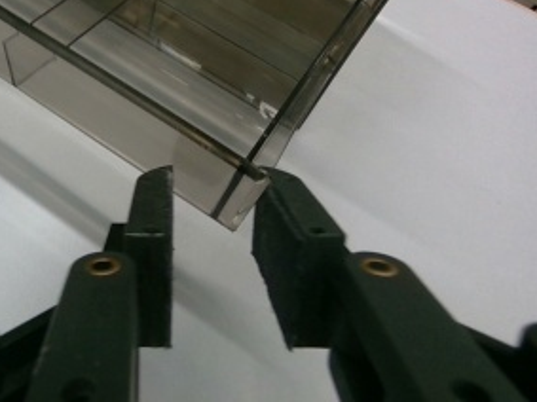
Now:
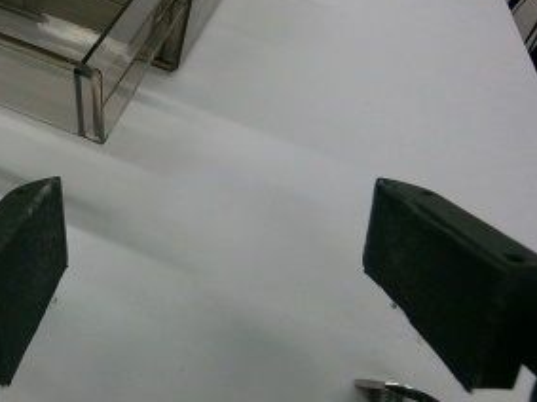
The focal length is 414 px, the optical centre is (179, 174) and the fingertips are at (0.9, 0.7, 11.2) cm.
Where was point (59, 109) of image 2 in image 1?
[201, 190]
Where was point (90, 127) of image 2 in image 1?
[227, 214]
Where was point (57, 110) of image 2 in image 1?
[198, 191]
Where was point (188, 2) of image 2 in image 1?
[333, 70]
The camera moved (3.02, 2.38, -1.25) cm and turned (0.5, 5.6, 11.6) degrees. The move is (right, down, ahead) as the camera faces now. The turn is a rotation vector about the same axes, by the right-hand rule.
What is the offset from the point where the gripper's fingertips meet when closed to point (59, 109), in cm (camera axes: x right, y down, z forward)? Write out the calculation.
Same point in image 1: (201, 190)
Lens distortion: small
Corrected for the turn = (201, 190) rotated by (-0.5, -5.6, -11.6) degrees = (164, 193)
Shift in x = 164 - 59 = 105 px
Pixels from centre = 164 - 179 = -15 px
Depth = (focal length * move right - pixels from centre * move ahead) / shift = (414 * 3.02 - (-15) * (-1.25)) / 105 = (1250.28 - 18.75) / 105 = 1231.53 / 105 = 11.7 cm
Right of the camera = (x - centre x) * depth / focal length = (59 - 179) * 11.7 / 414 = -3.4 cm
Down from the camera = (y - centre y) * depth / focal length = (109 - 174) * 11.7 / 414 = -1.8 cm
From the fingertips = (right, down, depth) - fingertips = (-3.4, -1.8, 11.7) - (0.9, 0.7, 11.2) = (-4.3, -2.5, 0.5) cm
Would closing now pinch that exact spot? no
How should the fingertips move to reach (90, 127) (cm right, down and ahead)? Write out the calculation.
Same point in image 1: (227, 214)
Lens distortion: small
Corrected for the turn = (227, 214) rotated by (-0.5, -5.6, -11.6) degrees = (194, 211)
Shift in x = 194 - 90 = 104 px
Pixels from centre = 194 - 179 = 15 px
Depth = (focal length * move right - pixels from centre * move ahead) / shift = (414 * 3.02 - 15 * (-1.25)) / 104 = (1250.28 - (-18.75)) / 104 = 1269.03 / 104 = 12.2 cm
Right of the camera = (x - centre x) * depth / focal length = (90 - 179) * 12.2 / 414 = -2.6 cm
Down from the camera = (y - centre y) * depth / focal length = (127 - 174) * 12.2 / 414 = -1.4 cm
From the fingertips = (right, down, depth) - fingertips = (-2.6, -1.4, 12.2) - (0.9, 0.7, 11.2) = (-3.5, -2.1, 1.0) cm
Would closing now pinch that exact spot? no
